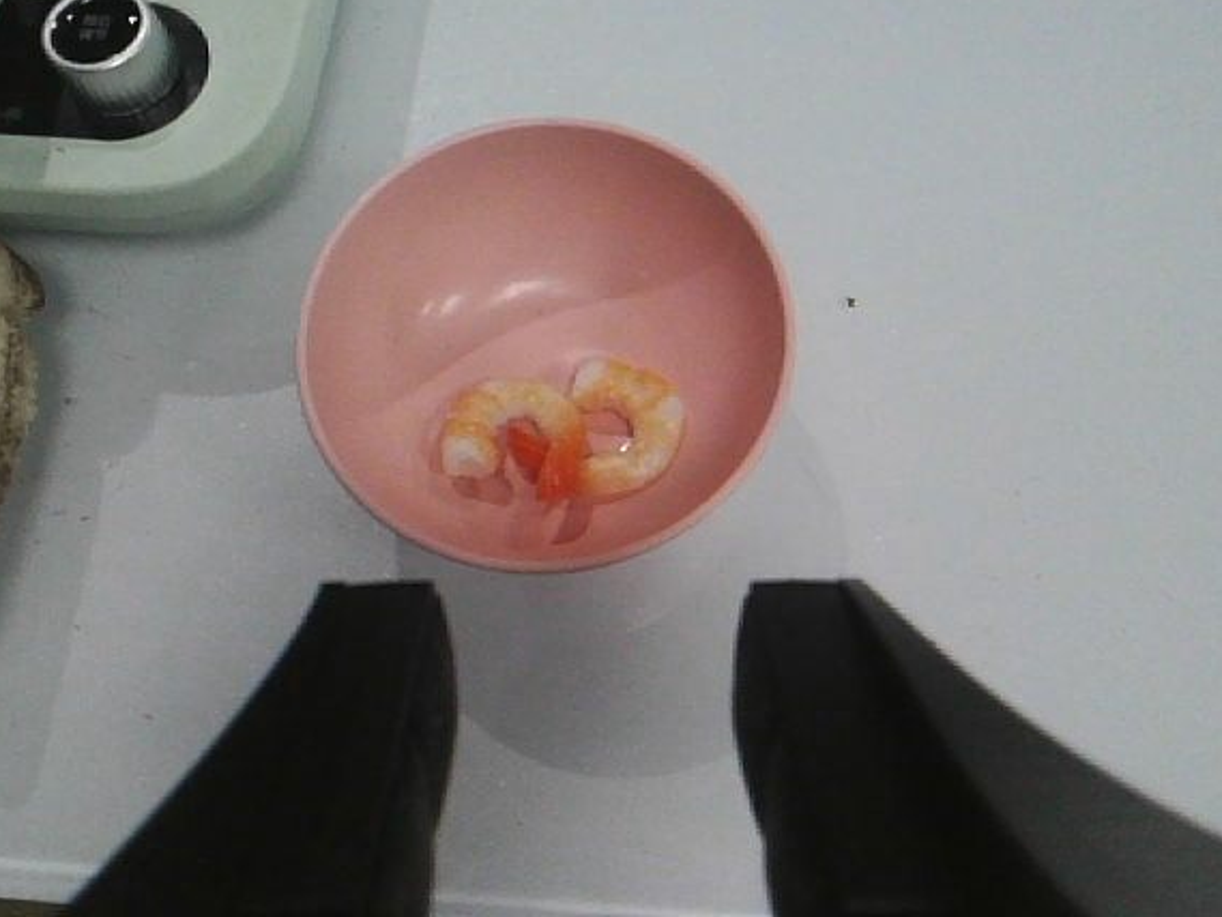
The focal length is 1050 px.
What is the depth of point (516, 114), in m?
0.39
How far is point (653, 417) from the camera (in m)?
0.32
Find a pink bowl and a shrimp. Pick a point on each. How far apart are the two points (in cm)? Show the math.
Pink bowl: pixel (525, 250), depth ≈ 33.8 cm
Shrimp: pixel (606, 385), depth ≈ 32.7 cm
Gap across the image ≈ 5.0 cm
Depth gap = 33.8 - 32.7 = 1.1 cm
Straight-line distance = sqrt(gap across the image^2 + depth gap^2) = sqrt(5.0^2 + 1.1^2) = 5.1 cm
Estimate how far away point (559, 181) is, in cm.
32.3
